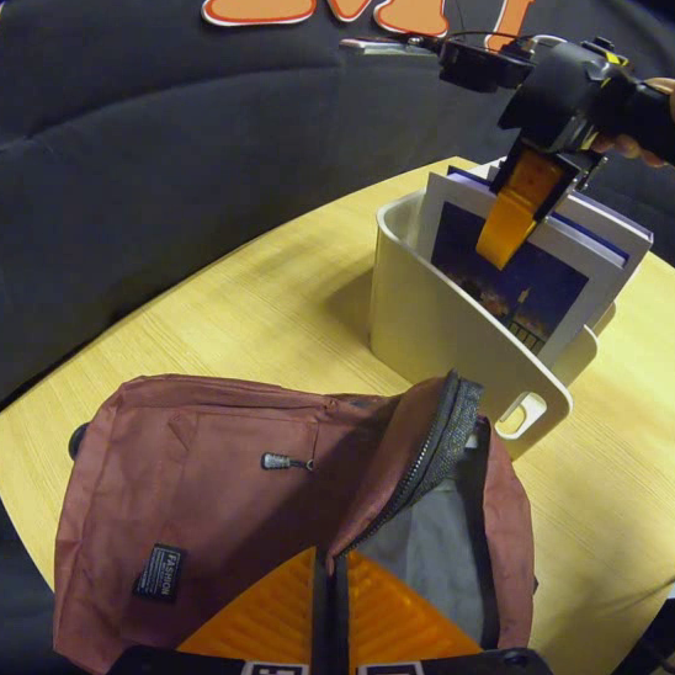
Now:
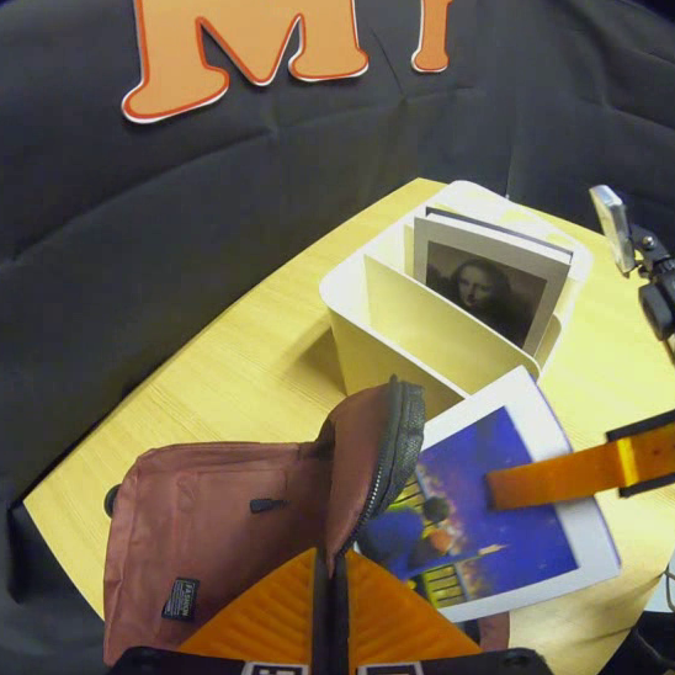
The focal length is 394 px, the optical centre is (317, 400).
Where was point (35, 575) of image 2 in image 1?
out of view
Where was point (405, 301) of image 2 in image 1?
hidden
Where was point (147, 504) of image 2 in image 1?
[124, 445]
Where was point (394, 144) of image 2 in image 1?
[448, 113]
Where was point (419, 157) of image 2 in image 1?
[466, 133]
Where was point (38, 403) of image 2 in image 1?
[13, 315]
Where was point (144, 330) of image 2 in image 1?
[152, 249]
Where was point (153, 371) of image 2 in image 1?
[150, 300]
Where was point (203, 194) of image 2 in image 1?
[255, 110]
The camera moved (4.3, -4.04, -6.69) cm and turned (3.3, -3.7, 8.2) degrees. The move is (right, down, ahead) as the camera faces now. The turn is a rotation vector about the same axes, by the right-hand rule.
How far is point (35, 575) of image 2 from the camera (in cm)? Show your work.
Match in image 1: out of view, so can't triangulate
Depth by eye: about 40.8 cm
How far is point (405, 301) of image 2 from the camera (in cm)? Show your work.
Match in image 1: hidden, so can't triangulate
Depth by eye: about 42.0 cm
